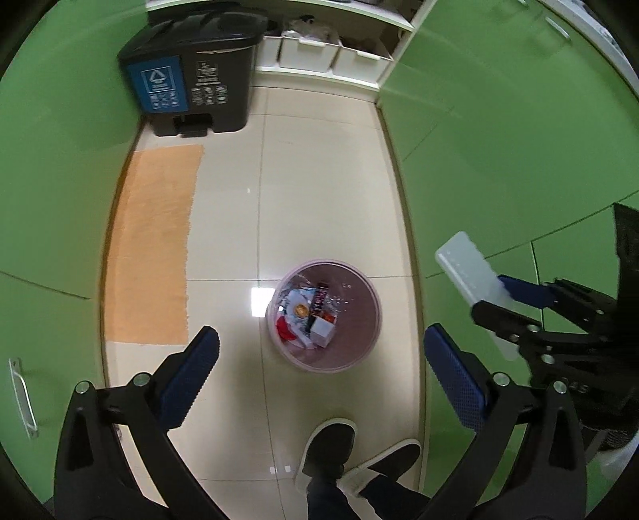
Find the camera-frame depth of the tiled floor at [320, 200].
approximately 28.3 in

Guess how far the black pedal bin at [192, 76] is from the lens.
approximately 17.8 in

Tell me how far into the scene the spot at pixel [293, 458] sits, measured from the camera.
approximately 20.1 in

